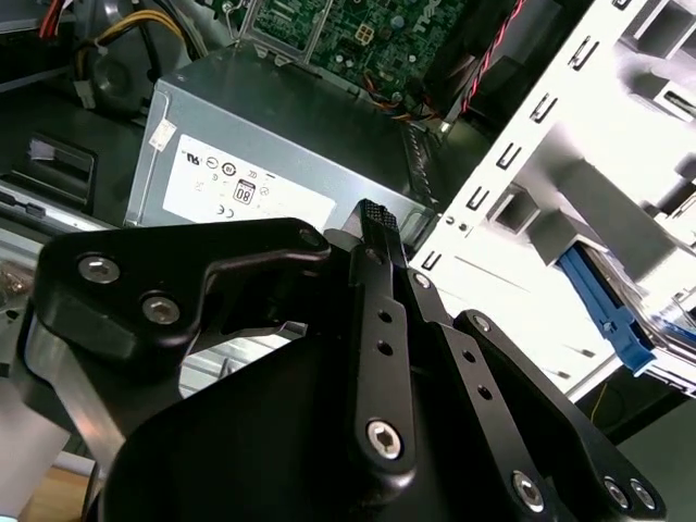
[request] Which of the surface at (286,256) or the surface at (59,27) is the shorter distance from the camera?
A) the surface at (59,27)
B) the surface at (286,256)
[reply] B)
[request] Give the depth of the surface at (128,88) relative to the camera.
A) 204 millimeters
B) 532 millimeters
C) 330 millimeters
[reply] C)
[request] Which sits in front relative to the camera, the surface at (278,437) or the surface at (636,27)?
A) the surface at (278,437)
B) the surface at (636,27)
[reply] A)
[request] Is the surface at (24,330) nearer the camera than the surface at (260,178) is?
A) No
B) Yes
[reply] B)
